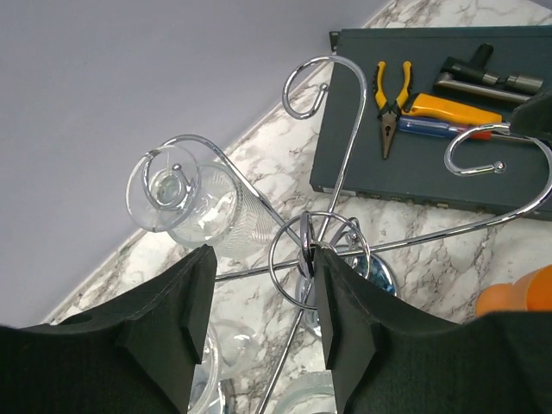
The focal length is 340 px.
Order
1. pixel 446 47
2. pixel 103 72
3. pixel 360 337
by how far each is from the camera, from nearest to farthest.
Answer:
pixel 360 337
pixel 103 72
pixel 446 47

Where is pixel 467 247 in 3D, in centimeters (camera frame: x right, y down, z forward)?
(26.2, 5.0, 46.8)

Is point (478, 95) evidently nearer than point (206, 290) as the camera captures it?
No

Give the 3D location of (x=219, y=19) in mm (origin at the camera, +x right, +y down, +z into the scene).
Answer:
(-77, -249, 435)

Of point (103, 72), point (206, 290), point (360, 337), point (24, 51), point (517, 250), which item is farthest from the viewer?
point (517, 250)

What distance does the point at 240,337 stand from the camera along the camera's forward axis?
1.662 ft

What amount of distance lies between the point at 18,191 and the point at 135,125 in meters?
0.165

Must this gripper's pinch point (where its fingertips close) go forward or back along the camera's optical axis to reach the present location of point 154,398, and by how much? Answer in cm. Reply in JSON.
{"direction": "back", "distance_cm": 7.0}

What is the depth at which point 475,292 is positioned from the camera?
0.448 meters

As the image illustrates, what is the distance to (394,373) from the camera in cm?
5.5

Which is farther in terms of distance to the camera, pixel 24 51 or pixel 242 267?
pixel 242 267

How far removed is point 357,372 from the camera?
71mm

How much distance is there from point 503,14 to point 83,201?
738 millimetres

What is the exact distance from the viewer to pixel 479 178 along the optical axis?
449 millimetres

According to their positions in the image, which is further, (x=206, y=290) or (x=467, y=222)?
(x=467, y=222)

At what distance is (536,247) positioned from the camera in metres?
0.446

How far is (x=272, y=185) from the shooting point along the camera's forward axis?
57.0 centimetres

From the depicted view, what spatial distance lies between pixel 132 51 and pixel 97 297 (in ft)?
1.377

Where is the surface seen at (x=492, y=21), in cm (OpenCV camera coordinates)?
(35.9, -31.7, 56.1)

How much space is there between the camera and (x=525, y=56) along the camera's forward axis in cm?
48.2

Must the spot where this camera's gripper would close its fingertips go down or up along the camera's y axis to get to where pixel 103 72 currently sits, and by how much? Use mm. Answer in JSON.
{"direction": "up", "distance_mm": 179}

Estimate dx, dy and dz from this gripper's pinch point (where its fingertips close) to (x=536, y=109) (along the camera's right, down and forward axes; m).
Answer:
(0.127, -0.067, 0.007)

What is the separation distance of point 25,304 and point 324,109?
591 mm

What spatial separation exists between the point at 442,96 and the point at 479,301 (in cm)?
29.3

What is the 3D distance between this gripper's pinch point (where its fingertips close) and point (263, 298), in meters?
0.385

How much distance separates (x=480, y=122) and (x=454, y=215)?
0.433 ft

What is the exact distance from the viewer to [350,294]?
0.297ft
